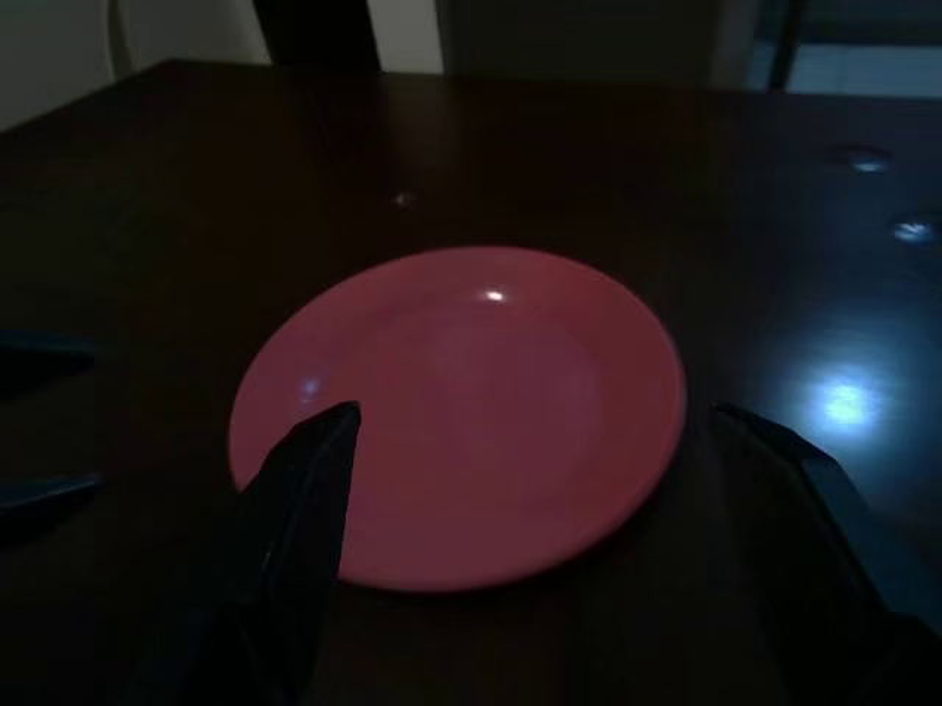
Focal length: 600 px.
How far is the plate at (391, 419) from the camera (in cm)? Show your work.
True size: about 18.2 cm
Edge pixels: (231, 419), (683, 419)
Size in the image = 683 - 231 = 452 px
Depth = focal length * true size / size in the image = 600 * 18.2 / 452 = 24.2 cm
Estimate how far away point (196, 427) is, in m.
0.26
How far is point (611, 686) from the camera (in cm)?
16.9
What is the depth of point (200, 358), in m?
0.30
